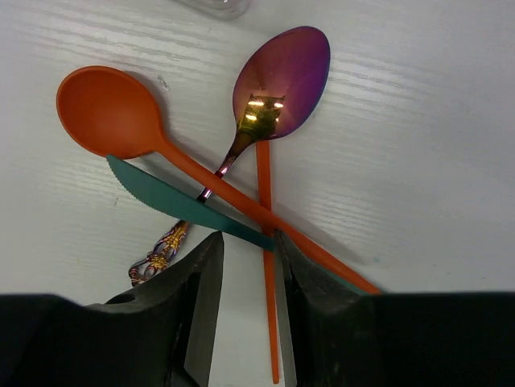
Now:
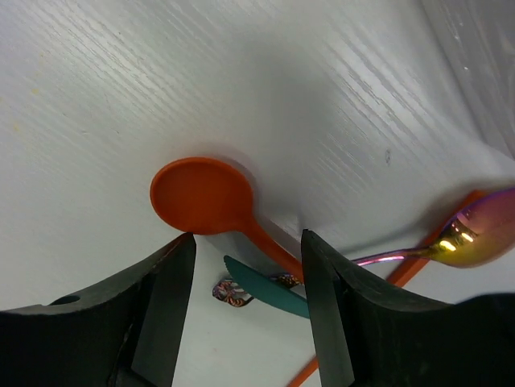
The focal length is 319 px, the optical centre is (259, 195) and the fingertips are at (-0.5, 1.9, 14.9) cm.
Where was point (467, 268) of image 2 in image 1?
[293, 131]
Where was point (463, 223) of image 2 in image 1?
[263, 95]
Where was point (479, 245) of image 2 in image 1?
[291, 105]
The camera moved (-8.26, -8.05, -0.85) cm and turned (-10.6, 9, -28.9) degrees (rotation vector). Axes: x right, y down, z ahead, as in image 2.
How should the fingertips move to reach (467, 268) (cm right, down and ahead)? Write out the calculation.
In image 1: (293, 131)
Lens distortion: small
Without the rotation = (293, 131) rotated by (10.6, -9, 28.9) degrees = (288, 84)
Shift in y = 84 − 268 = -184 px
Pixels from centre = 84 − 195 = -111 px
Depth = (focal length × move down − pixels from centre × move ahead) / shift = (319 × (-8.05) − (-111) × (-0.85)) / (-184) = (-2567.95 − 94.35) / (-184) = -2662.3 / (-184) = 14.5 cm
Right of the camera = (x − centre x) × depth / focal length = (467 − 259) × 14.5 / 319 = 9.5 cm
Down from the camera = (y − centre y) × depth / focal length = (268 − 195) × 14.5 / 319 = 3.3 cm
From the fingertips = (right, down, depth) − fingertips = (9.5, 3.3, 14.5) − (-0.5, 1.9, 14.9) = (10.0, 1.4, -0.4) cm
Would closing now pinch that exact spot? no
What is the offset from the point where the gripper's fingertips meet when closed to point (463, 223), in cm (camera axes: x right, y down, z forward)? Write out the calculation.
In image 1: (263, 95)
Lens distortion: small
Without the rotation = (263, 95) rotated by (10.6, -9, 28.9) degrees = (280, 31)
Shift in y = 31 − 223 = -192 px
Pixels from centre = 31 − 195 = -164 px
Depth = (focal length × move down − pixels from centre × move ahead) / shift = (319 × (-8.05) − (-164) × (-0.85)) / (-192) = (-2567.95 − 139.4) / (-192) = -2707.35 / (-192) = 14.1 cm
Right of the camera ≈ 9.2 cm
Down from the camera ≈ 1.2 cm
From the fingertips = (right, down, depth) − fingertips = (9.2, 1.2, 14.1) − (-0.5, 1.9, 14.9) = (9.7, -0.7, -0.8) cm
Would closing now pinch that exact spot? no
